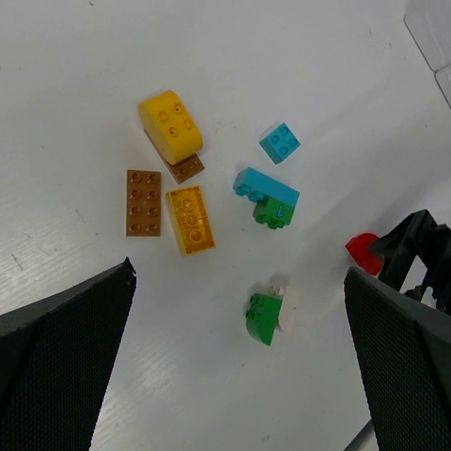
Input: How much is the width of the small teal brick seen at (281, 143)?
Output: About 0.036 m across.
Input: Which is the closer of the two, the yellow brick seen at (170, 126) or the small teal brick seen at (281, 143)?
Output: The yellow brick is in front.
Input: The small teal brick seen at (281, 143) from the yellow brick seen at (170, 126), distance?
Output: Estimated: 0.131 m.
